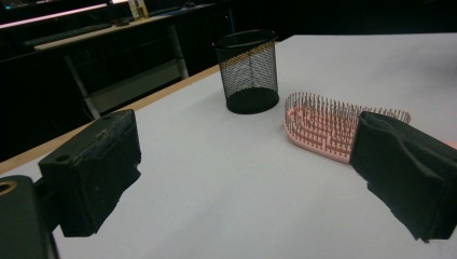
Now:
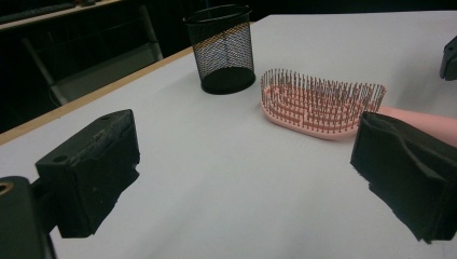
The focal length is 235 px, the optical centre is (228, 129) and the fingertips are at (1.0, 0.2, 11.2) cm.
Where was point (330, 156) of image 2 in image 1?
[352, 179]
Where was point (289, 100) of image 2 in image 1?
[312, 123]
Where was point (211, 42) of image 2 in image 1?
[236, 61]
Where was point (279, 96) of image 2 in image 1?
[302, 119]
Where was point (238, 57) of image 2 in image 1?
[263, 78]
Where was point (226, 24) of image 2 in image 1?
[253, 47]
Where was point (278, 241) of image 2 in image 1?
out of view
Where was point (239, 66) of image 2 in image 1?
[264, 87]
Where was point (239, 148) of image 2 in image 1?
[262, 168]
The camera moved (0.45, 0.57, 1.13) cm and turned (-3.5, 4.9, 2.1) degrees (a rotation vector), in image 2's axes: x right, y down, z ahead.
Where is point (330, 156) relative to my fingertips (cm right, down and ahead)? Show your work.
Match in image 1: (352, 179)
Lens distortion: small
With the camera's turn undone = (352, 179) rotated by (3.5, -4.9, -2.1) degrees = (328, 159)
Parallax in y = 159 - 156 = 3 px, too small to triangulate
Depth by eye ≈ 20.4 cm
Right of the camera = (x - centre x) × depth / focal length = (330 - 228) × 20.4 / 235 = 8.9 cm
Down from the camera = (y - centre y) × depth / focal length = (156 - 129) × 20.4 / 235 = 2.3 cm
Offset = (right, down, depth) - fingertips = (8.9, 2.3, 20.4) - (1.0, 0.2, 11.2) = (7.9, 2.1, 9.2) cm
Between the fingers? no
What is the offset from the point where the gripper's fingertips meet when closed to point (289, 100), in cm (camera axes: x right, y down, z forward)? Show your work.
Match in image 1: (312, 123)
Lens distortion: small
With the camera's turn undone = (312, 123) rotated by (3.5, -4.9, -2.1) degrees = (290, 106)
Parallax in y = 106 - 100 = 6 px, too small to triangulate
Depth by eye ≈ 26.0 cm
Right of the camera = (x - centre x) × depth / focal length = (289 - 228) × 26.0 / 235 = 6.7 cm
Down from the camera = (y - centre y) × depth / focal length = (100 - 129) × 26.0 / 235 = -3.2 cm
Offset = (right, down, depth) - fingertips = (6.7, -3.2, 26.0) - (1.0, 0.2, 11.2) = (5.7, -3.4, 14.8) cm
Between the fingers? no
